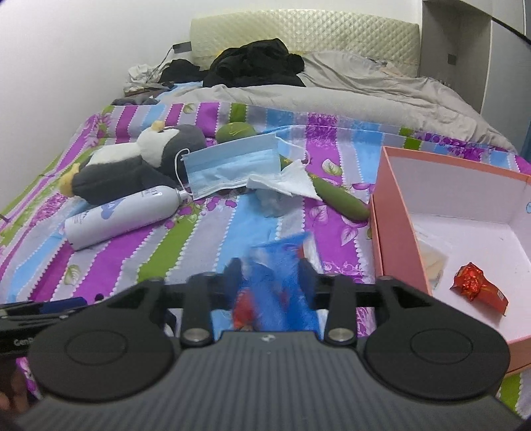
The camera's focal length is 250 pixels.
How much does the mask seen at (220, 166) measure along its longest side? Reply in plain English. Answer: Somewhere around 17.6 centimetres.
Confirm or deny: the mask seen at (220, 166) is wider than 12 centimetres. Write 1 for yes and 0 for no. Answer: 0
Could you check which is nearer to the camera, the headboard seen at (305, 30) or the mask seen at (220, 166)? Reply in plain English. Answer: The mask is nearer the lens.
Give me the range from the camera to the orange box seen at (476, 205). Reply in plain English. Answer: Its depth is about 33.3 centimetres.
